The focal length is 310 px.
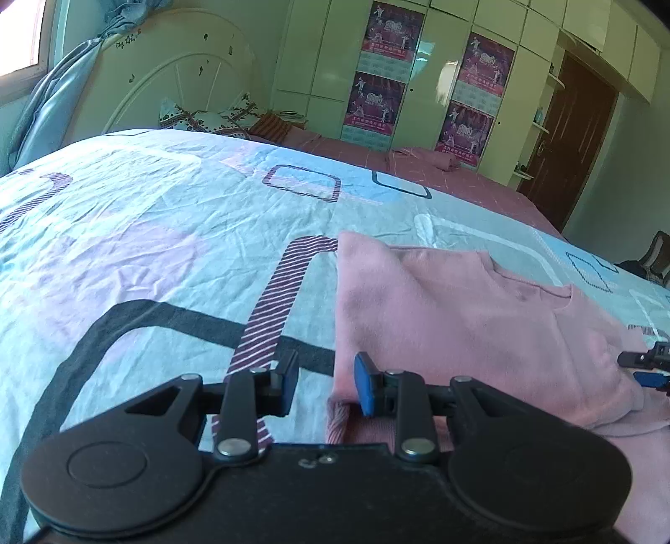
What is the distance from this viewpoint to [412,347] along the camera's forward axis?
0.212 meters

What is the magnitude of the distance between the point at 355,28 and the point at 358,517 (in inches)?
99.53

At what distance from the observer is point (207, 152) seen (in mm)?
440

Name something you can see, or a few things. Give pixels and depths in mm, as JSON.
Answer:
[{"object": "bedspread", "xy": [168, 234], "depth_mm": 264}, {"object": "sweatshirt", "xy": [461, 318], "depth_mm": 251}]

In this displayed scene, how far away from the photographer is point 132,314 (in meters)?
0.186

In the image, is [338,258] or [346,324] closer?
[346,324]

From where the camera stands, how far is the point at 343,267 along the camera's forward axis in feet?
0.892

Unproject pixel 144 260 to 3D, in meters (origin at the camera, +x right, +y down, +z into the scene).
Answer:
(-0.153, -0.020, 0.228)

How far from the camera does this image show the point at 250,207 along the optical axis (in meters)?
0.338

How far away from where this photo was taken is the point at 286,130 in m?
1.603

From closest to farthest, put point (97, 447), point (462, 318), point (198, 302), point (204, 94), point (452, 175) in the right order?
1. point (97, 447)
2. point (198, 302)
3. point (462, 318)
4. point (204, 94)
5. point (452, 175)

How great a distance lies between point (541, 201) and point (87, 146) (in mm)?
3633

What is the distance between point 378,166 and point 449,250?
1294mm

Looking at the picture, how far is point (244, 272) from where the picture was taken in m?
0.250

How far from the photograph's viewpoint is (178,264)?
0.777 ft

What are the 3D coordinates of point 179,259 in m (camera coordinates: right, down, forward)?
(-0.125, -0.021, 0.242)

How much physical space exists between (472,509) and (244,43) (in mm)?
1863

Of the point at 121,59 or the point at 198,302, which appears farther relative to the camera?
the point at 121,59
